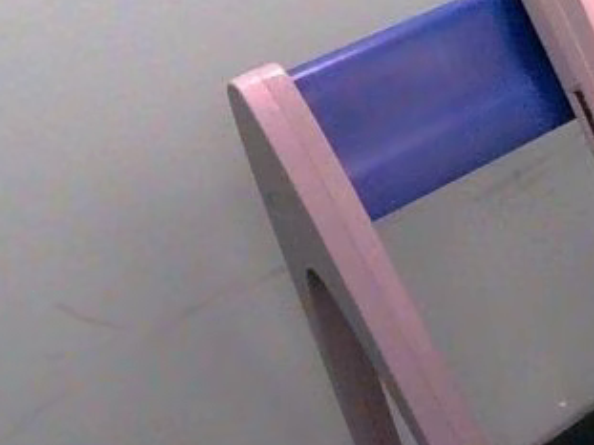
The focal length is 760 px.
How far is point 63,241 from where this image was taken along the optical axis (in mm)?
395

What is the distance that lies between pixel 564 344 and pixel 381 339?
10.12 inches

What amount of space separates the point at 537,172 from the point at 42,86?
0.954 feet

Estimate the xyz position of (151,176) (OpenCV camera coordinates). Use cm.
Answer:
(-7.6, -2.4, 40.5)

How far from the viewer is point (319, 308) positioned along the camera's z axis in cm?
34.7

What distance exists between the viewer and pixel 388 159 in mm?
286

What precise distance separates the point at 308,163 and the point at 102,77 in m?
0.169

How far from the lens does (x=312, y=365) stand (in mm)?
444

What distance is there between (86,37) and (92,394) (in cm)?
18.6

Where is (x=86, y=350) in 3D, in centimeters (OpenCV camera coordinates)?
(-11.1, 6.8, 40.4)

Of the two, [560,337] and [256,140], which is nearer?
[256,140]

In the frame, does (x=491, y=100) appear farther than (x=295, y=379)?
No

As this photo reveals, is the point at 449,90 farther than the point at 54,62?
No

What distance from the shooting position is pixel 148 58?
39.9 centimetres

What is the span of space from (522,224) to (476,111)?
0.194m

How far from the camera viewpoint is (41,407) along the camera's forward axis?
0.399m

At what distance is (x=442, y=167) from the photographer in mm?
294

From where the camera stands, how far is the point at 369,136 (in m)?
0.285

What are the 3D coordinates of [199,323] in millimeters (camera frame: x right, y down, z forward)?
(-54, 56, 421)

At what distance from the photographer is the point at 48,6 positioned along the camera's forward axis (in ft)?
1.257

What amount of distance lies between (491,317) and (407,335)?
208 mm
